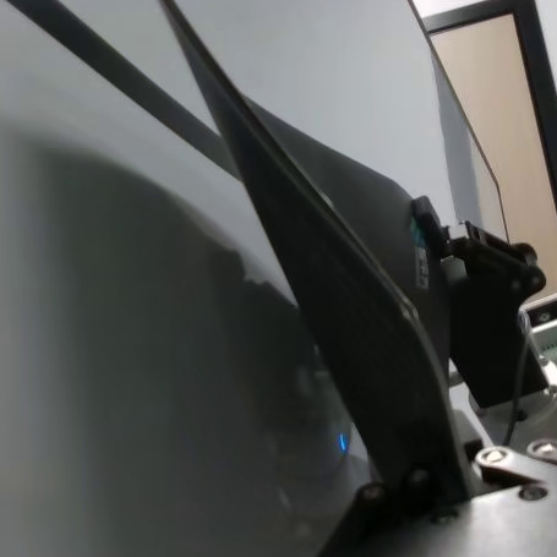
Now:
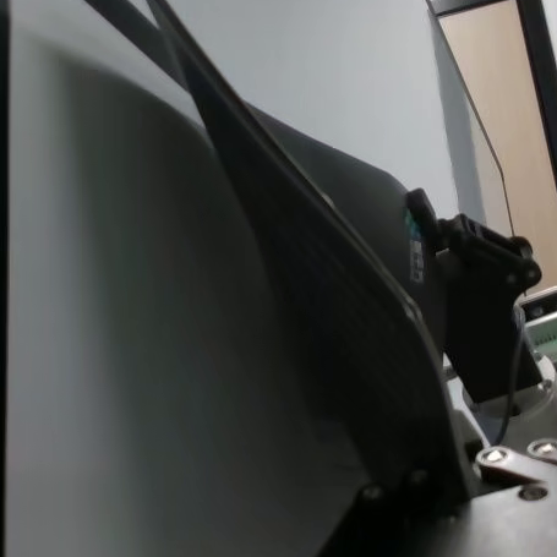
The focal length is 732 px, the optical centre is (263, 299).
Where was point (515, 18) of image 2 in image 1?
[513, 36]
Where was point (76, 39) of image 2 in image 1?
[34, 72]
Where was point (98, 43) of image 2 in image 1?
[57, 75]
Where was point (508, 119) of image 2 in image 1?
[506, 138]
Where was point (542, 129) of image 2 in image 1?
[540, 147]
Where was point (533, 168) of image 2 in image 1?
[531, 186]
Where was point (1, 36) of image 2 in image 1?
out of view
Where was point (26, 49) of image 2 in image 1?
out of view
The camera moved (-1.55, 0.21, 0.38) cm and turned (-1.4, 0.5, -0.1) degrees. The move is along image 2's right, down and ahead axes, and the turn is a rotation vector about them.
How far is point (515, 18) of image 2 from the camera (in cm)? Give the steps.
Same point in image 1: (513, 36)
Lens distortion: small
Without the rotation = (513, 36) rotated by (1.4, -0.5, 0.1) degrees = (509, 17)
Shift in x = 509 - 515 = -6 px, too small to triangulate
Depth ≈ 185.2 cm
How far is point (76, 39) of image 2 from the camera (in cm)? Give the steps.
Same point in image 1: (34, 72)
Lens distortion: small
Without the rotation = (34, 72) rotated by (1.4, -0.5, 0.1) degrees = (26, 51)
Shift in x = 26 - 76 = -50 px
Pixels from centre = 26 - 263 = -237 px
Depth = (focal length · move right - pixels from centre · move ahead) / shift = (732 · (-1.55) - (-237) · 0.38) / (-50) = (-1134.6 - (-90.06)) / (-50) = -1044.54 / (-50) = 20.9 cm
